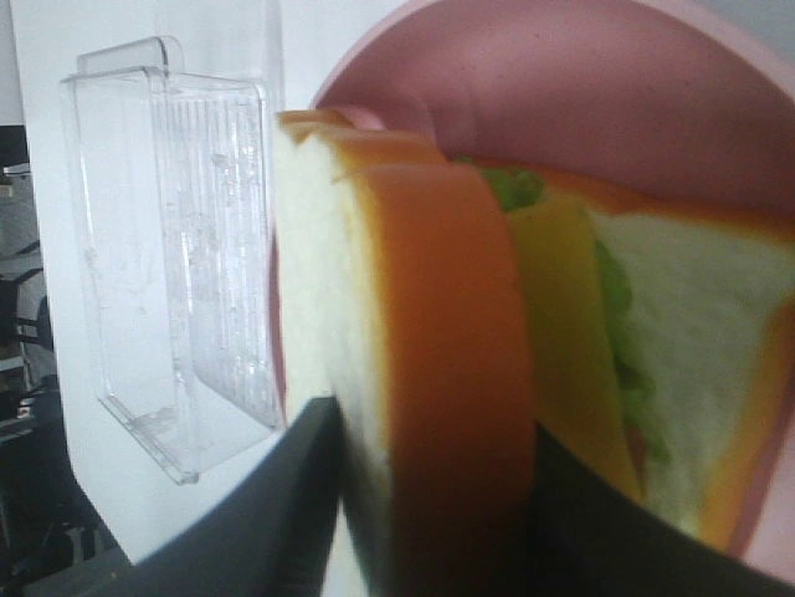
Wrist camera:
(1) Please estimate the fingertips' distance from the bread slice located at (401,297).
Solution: 5.4 centimetres, roughly.
